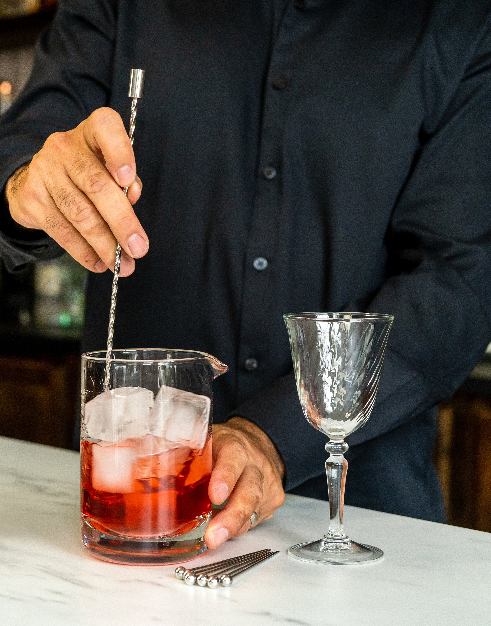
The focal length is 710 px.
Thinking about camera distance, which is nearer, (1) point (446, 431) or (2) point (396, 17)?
(2) point (396, 17)

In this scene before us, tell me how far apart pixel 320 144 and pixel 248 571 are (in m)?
0.73

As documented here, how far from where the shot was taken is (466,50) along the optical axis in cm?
114

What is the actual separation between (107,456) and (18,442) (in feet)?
1.93

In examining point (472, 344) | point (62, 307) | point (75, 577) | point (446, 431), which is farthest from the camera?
point (62, 307)

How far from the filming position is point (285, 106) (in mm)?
1158

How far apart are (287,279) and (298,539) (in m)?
0.53

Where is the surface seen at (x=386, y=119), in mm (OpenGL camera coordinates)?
(225, 309, -1134)

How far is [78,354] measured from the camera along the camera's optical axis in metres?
2.63

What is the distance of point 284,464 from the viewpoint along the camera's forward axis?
0.91 metres

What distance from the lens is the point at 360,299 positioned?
1.18m

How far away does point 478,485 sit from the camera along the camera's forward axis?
2121 millimetres

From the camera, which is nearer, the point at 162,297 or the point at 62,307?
the point at 162,297

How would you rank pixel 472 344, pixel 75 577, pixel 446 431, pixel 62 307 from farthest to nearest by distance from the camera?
pixel 62 307
pixel 446 431
pixel 472 344
pixel 75 577

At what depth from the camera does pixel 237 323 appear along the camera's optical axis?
47.1 inches

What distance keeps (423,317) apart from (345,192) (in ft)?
0.84

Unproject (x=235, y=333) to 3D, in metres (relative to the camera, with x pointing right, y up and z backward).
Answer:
(-0.02, -0.03, -1.20)

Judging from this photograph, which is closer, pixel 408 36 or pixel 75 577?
pixel 75 577

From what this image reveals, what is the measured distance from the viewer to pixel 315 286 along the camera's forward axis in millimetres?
1187

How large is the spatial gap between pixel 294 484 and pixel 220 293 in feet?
1.31

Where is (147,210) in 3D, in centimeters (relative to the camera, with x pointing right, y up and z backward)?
(-17, 18, -124)

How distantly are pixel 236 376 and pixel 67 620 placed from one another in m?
0.68

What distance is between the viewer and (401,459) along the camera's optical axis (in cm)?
116
